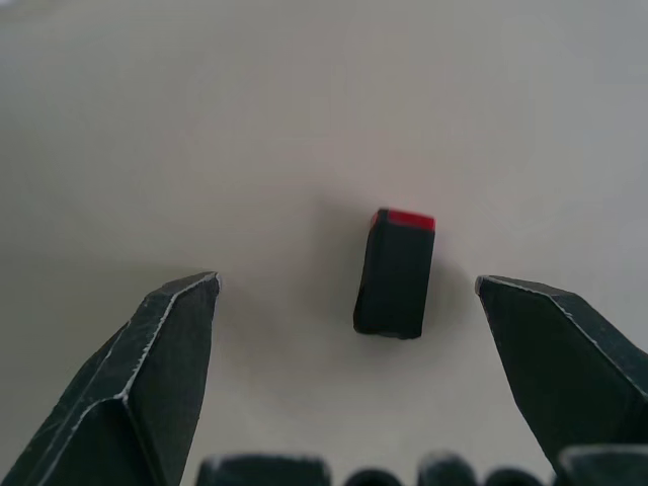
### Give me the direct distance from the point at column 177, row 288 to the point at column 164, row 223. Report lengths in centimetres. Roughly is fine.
approx. 3 cm

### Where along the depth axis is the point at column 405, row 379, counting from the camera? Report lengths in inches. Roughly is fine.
approx. 4 in

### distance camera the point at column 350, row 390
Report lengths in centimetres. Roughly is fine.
approx. 10 cm

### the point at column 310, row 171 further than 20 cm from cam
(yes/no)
no

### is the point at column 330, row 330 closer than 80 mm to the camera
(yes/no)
no

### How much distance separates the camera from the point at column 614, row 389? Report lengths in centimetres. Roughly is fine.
approx. 6 cm

